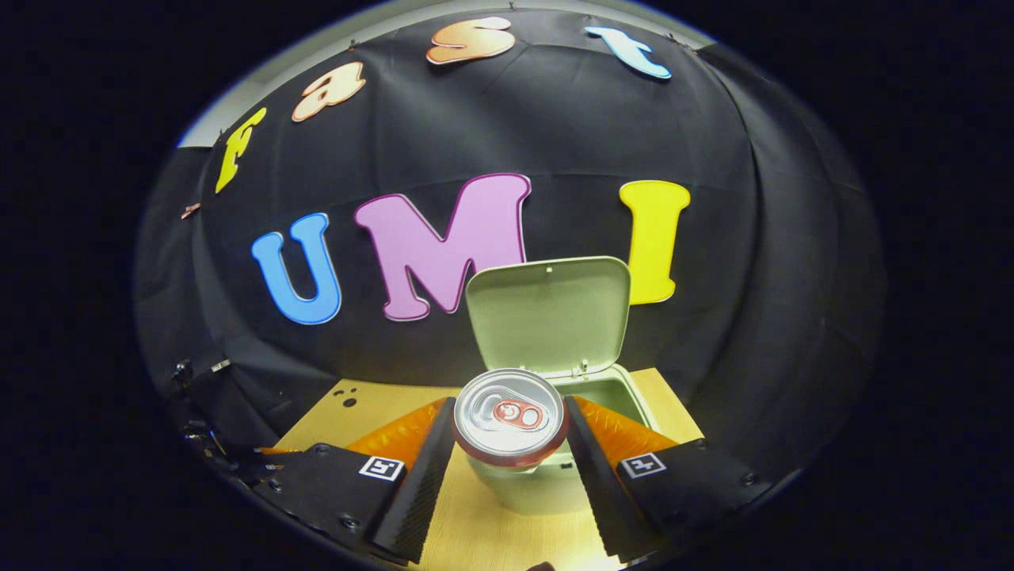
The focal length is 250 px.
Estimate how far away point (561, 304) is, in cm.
29.1
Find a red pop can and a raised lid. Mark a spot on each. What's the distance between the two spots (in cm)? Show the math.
Red pop can: pixel (511, 412), depth ≈ 12.0 cm
Raised lid: pixel (548, 313), depth ≈ 29.9 cm
Difference across the image ≈ 6.4 cm
Depth difference = 29.9 − 12.0 = 17.9 cm
Total distance = √(difference across the image² + depth difference²) = √(6.4² + 17.9²) = 19.0 cm
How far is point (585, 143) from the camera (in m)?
0.361
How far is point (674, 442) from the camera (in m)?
0.072
